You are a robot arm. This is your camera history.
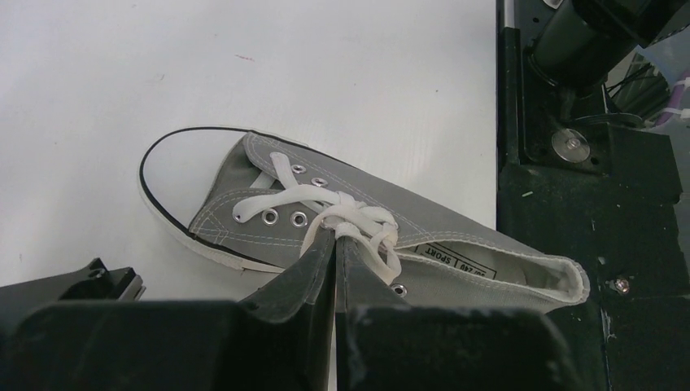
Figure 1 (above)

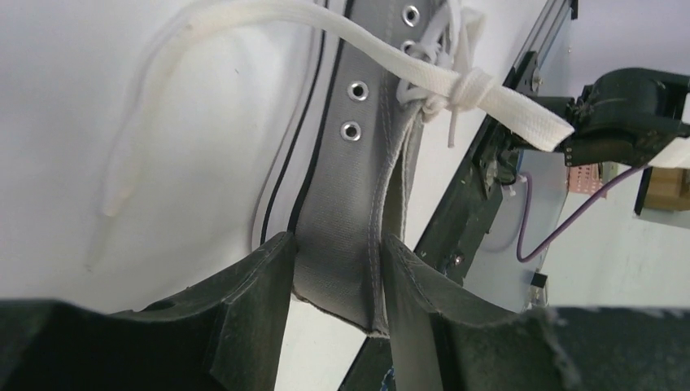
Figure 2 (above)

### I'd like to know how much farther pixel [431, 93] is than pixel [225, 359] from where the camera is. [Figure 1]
Around 25.6 cm

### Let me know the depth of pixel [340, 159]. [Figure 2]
Around 15.1 cm

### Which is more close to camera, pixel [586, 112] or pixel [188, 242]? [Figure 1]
Pixel [188, 242]

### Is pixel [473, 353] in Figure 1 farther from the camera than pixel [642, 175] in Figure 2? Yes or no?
No

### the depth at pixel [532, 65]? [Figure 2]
Around 44.1 cm

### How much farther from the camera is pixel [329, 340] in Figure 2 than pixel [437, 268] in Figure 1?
6.1 cm

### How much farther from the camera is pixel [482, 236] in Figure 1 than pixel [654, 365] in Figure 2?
15.1 cm

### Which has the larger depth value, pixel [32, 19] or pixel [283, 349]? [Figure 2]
Pixel [283, 349]

